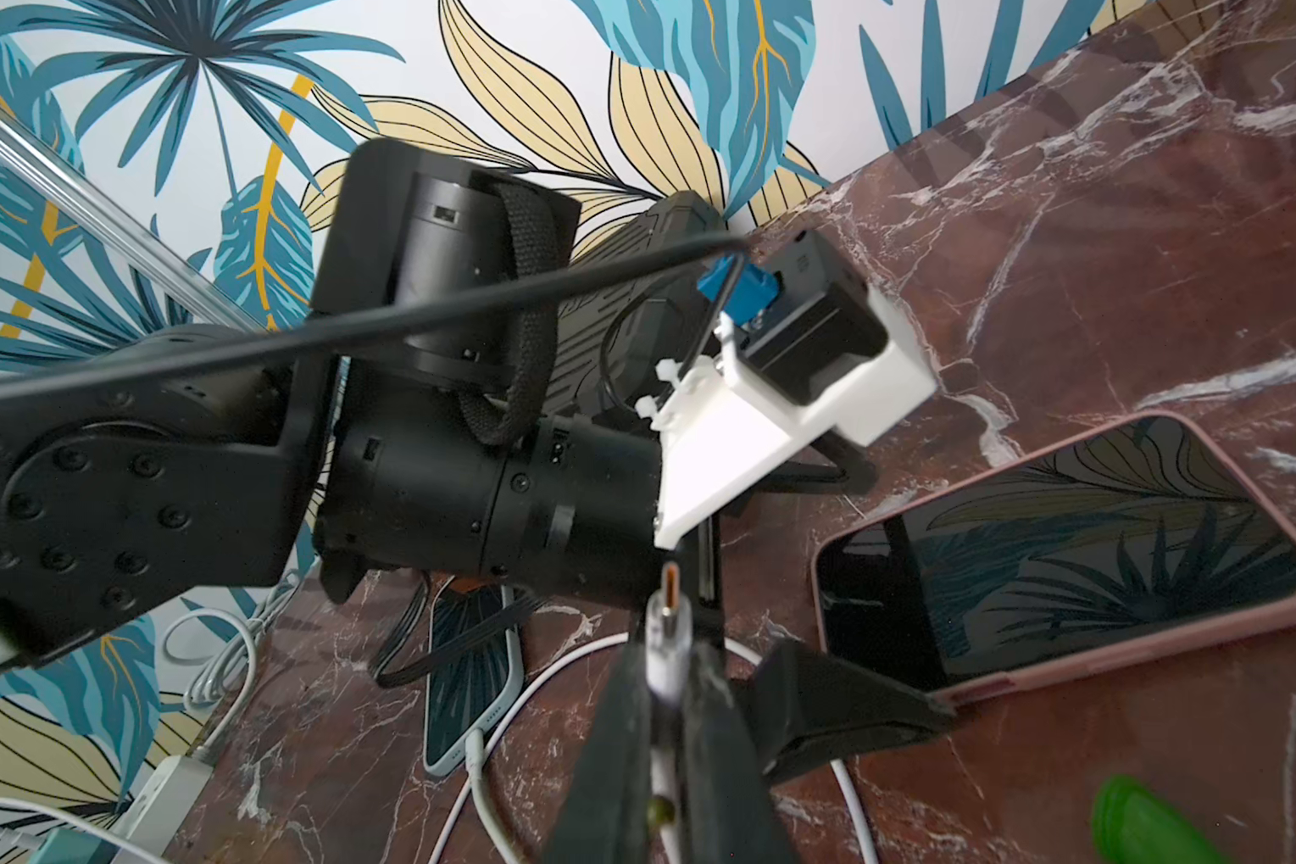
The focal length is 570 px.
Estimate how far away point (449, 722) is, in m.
0.351
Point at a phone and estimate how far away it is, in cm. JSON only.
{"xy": [1109, 554], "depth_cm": 19.1}
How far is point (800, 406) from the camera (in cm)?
15.2
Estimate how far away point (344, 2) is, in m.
0.545
